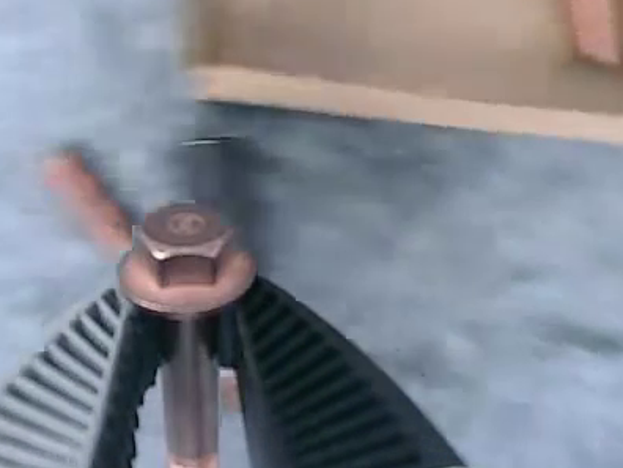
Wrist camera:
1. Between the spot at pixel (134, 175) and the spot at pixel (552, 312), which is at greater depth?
the spot at pixel (552, 312)
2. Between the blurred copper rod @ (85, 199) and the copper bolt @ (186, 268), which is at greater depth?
the blurred copper rod
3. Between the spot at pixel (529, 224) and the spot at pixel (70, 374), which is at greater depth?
the spot at pixel (529, 224)
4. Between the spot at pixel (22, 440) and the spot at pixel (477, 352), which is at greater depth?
the spot at pixel (477, 352)
